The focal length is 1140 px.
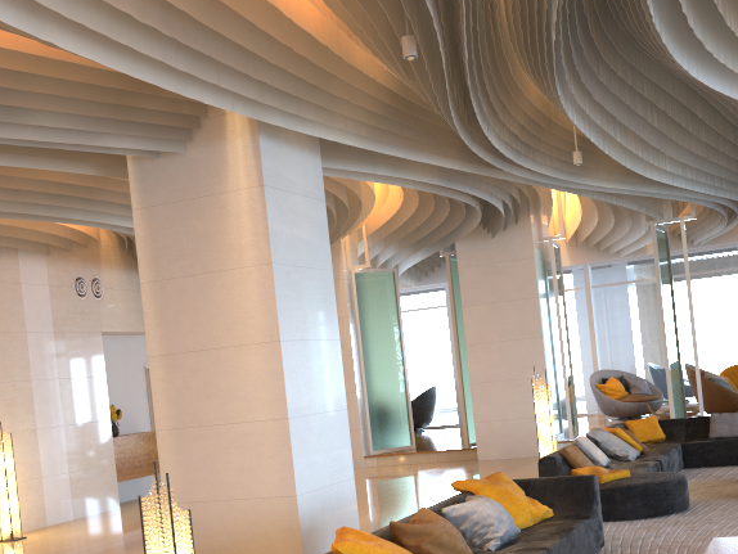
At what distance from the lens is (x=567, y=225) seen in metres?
23.8

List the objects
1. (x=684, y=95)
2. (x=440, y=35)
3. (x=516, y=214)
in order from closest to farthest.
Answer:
(x=440, y=35)
(x=684, y=95)
(x=516, y=214)

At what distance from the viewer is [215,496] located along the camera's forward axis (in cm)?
924

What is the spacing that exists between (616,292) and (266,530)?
57.2ft

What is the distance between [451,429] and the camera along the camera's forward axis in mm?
25036

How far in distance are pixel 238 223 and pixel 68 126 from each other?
1552mm

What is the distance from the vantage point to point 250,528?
9113mm

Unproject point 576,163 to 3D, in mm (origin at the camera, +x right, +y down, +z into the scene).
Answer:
(2159, -1163, 12249)

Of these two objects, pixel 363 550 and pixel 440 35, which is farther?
pixel 440 35

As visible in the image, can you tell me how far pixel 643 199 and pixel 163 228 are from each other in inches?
369

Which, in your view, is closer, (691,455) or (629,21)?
(629,21)

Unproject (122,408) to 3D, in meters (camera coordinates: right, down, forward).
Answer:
(-3.87, 2.05, 17.64)

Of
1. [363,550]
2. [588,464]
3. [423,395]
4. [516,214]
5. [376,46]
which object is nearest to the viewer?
[363,550]

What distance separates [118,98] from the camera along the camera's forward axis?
8.67 m

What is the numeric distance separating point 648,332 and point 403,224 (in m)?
8.53

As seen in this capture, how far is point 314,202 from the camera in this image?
10124mm

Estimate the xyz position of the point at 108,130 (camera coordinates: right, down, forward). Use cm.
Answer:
(-200, -112, 879)

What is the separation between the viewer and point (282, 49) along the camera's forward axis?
8276 millimetres

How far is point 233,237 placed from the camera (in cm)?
928

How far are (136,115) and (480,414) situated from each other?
10651 millimetres

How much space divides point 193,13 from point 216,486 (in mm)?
4014

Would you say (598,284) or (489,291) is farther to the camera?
(598,284)

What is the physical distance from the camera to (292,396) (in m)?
9.16
